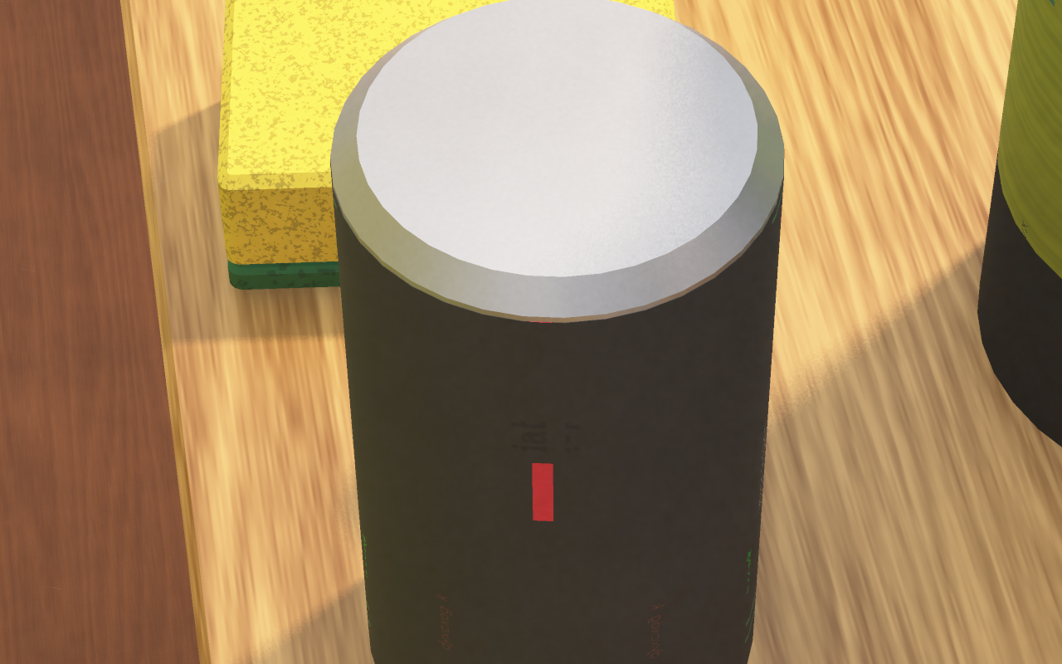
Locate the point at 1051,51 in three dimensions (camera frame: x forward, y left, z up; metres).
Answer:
(0.524, -0.086, 0.046)

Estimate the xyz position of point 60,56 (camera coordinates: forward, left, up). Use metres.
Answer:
(1.780, 0.263, 0.154)

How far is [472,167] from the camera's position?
454 millimetres

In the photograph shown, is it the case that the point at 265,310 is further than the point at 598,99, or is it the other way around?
the point at 265,310

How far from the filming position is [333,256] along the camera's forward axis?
59.8cm

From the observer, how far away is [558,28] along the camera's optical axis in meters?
0.473

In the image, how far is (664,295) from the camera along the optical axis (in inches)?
17.40

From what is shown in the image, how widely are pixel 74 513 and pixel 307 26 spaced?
97.8cm

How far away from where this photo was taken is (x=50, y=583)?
1.531 metres

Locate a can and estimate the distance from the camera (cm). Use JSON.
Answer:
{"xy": [558, 336], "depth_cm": 44.2}

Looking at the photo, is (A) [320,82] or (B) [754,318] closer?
(B) [754,318]

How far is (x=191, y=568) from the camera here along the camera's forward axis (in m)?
0.562

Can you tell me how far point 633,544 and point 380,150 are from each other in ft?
0.239

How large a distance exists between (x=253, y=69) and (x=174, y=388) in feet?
0.207

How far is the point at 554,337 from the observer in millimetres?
443

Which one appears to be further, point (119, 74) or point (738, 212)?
point (119, 74)

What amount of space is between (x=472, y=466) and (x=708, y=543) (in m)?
0.045

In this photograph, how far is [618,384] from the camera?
452 millimetres
